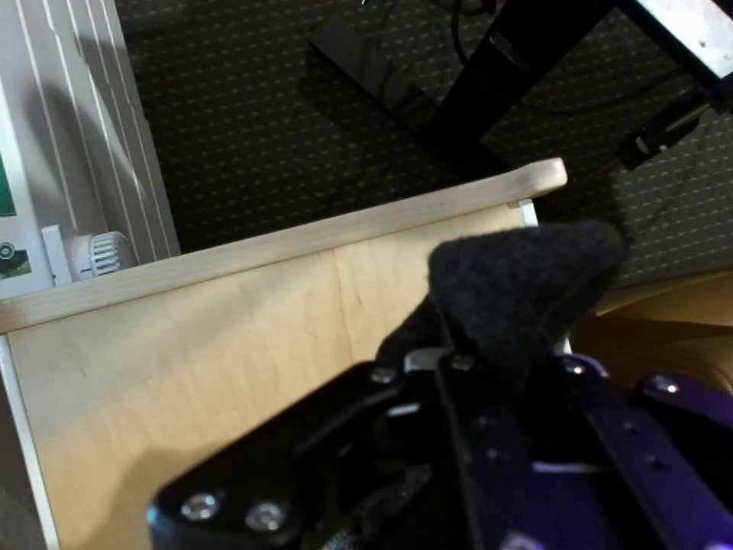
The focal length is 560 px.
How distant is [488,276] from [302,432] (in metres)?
0.058

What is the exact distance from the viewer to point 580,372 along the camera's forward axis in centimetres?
12.4

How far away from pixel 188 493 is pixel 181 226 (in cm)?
105.7

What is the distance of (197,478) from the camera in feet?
0.294

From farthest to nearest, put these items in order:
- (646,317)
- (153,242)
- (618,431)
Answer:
(153,242)
(646,317)
(618,431)

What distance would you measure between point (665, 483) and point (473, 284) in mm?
63

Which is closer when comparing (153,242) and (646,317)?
(646,317)

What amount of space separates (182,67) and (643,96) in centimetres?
93.9

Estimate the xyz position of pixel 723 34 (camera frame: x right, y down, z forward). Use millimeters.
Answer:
(218, -147, 334)

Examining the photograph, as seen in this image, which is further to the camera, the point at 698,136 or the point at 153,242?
the point at 698,136

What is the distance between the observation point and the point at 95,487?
1.170 ft

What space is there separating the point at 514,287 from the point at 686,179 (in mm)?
1233

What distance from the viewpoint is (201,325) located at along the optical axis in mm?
366

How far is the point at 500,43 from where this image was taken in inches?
24.75

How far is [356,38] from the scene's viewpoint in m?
1.093

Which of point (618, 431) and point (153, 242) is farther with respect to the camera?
point (153, 242)

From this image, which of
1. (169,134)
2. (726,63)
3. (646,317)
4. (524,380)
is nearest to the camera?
(524,380)

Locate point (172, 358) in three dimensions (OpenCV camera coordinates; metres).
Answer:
(-0.124, 0.054, 0.364)

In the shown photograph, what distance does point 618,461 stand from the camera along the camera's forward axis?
3.44 inches

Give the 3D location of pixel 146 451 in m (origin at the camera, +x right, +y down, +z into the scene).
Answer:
(-0.138, 0.112, 0.360)

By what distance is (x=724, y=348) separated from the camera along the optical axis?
433 mm

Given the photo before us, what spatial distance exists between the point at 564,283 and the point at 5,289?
0.456 metres

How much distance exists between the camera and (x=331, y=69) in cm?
111.1
